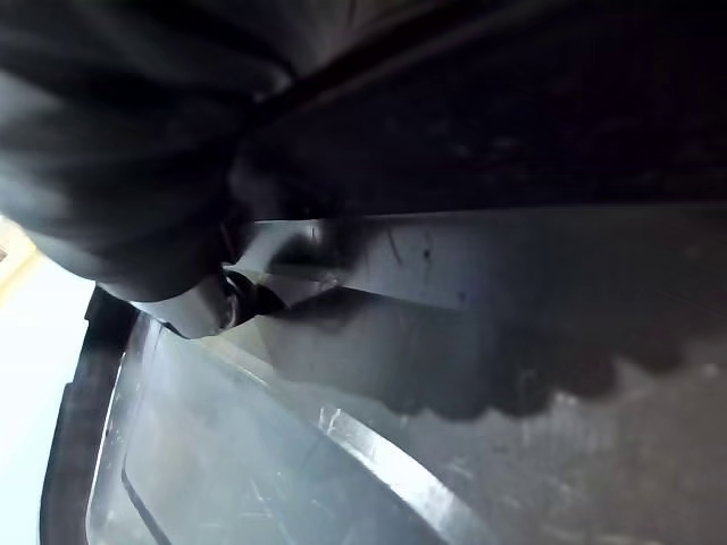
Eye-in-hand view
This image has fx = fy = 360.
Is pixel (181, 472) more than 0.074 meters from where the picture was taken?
Yes
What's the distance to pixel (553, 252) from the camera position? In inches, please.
2.7 inches
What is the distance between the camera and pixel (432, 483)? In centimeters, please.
7.8 centimeters
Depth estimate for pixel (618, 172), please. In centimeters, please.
7.0 centimeters
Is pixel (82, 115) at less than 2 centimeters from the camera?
No
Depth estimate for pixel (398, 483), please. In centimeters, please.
8.5 centimeters
